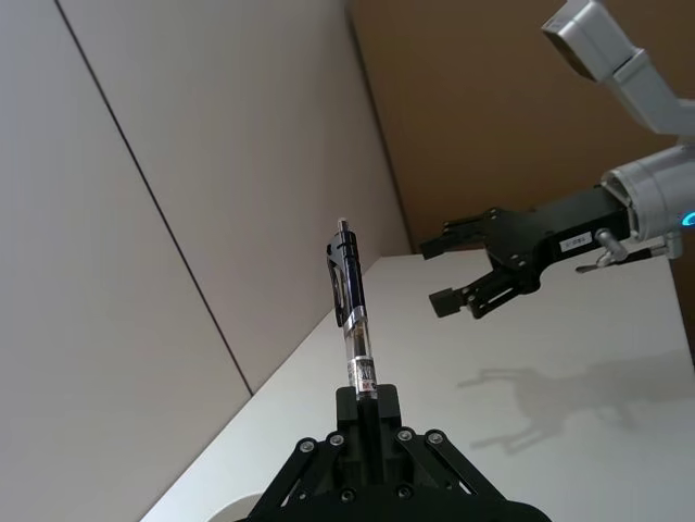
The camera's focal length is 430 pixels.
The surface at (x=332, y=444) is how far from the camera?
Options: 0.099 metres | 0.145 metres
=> 0.145 metres
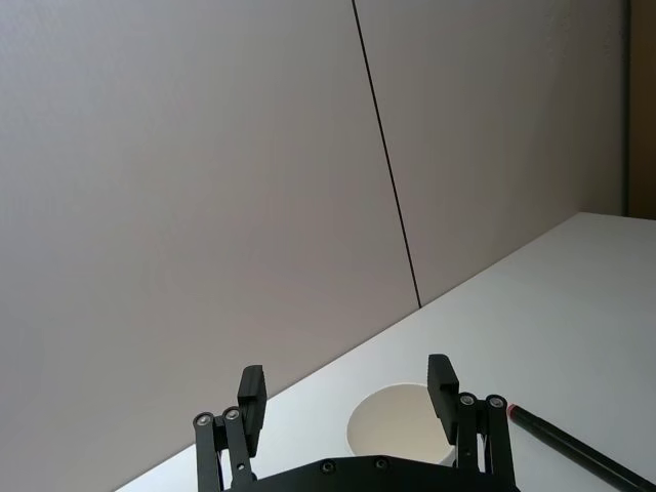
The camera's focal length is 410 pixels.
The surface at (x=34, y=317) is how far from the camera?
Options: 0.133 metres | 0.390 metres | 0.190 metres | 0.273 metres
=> 0.390 metres
